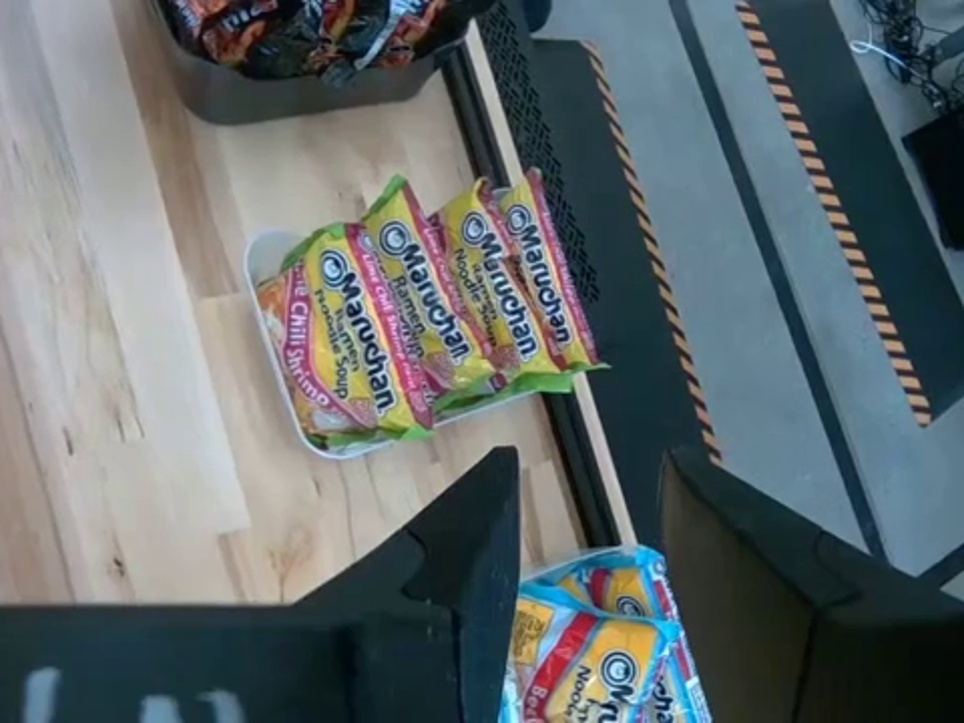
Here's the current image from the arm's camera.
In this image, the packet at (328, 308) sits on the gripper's left.
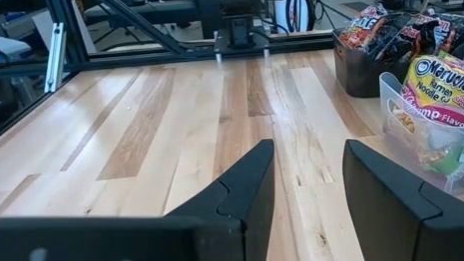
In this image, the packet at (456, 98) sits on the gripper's right.
